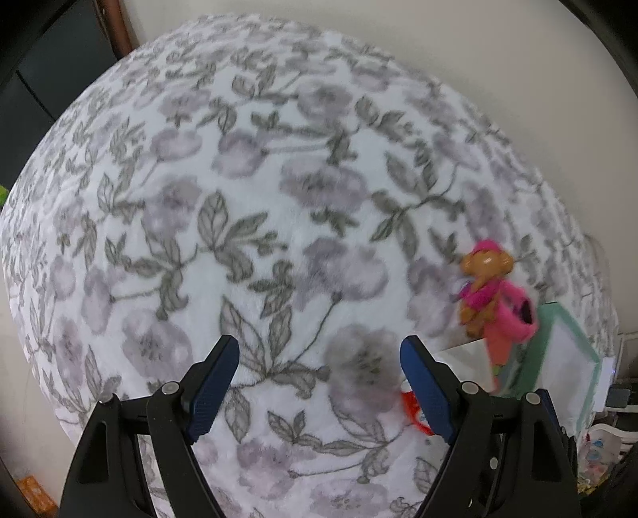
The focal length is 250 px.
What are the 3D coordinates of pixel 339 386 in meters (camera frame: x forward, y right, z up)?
(0.165, 0.015, -0.082)

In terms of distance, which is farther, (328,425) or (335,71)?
(335,71)

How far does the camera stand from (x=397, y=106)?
0.737 ft

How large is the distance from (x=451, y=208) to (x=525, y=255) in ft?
0.377

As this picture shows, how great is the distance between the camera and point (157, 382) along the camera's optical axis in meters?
0.151

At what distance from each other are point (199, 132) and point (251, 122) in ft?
0.179

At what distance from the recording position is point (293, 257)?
7.10 inches

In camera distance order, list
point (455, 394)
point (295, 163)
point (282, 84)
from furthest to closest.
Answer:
point (282, 84), point (295, 163), point (455, 394)

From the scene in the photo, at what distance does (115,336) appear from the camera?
0.502 feet

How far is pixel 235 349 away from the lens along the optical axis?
0.110 meters

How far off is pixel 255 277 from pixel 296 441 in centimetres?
13.0

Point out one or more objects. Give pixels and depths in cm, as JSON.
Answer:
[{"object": "floral cloth", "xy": [239, 199], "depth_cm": 18.6}]

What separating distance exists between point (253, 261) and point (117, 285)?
0.130 metres

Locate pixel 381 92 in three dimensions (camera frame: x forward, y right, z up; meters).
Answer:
(0.228, 0.077, 0.218)

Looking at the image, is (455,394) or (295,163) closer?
(455,394)

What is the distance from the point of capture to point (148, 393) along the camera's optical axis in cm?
14.8

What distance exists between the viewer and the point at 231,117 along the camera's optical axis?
0.668ft

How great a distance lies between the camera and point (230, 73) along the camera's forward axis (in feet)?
0.721
